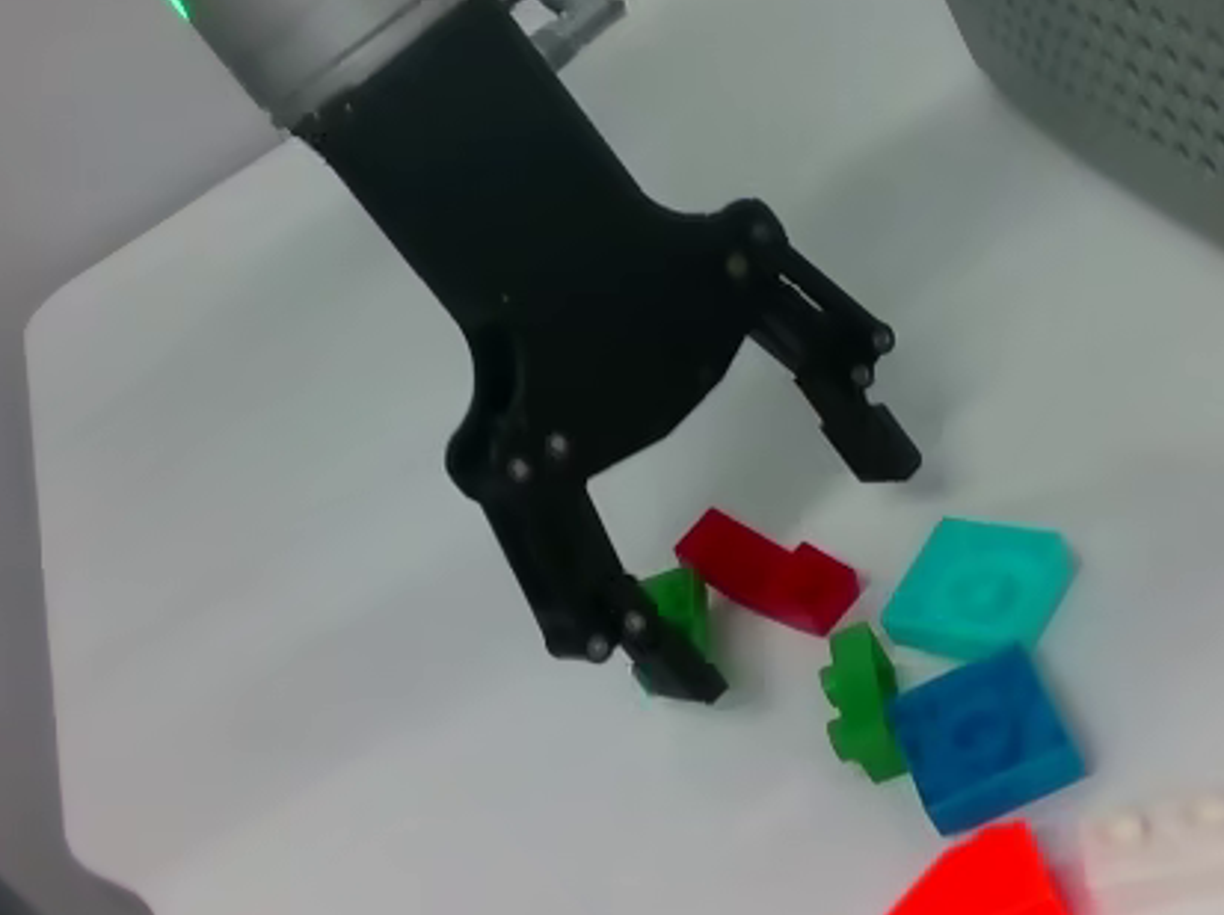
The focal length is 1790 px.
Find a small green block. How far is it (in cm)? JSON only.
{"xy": [857, 679], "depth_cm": 38.3}
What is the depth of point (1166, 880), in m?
0.32
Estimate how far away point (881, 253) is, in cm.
52.7
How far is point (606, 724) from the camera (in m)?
0.43
